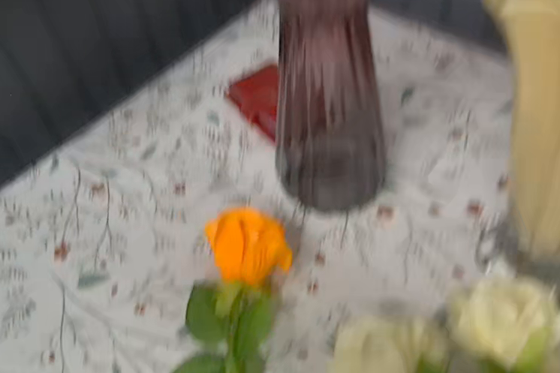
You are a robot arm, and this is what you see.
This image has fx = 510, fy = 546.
Q: Planning a pinch grasp on the orange rose at (244, 235): how wide is it (centimetres)? No need to be exact.
A: 6
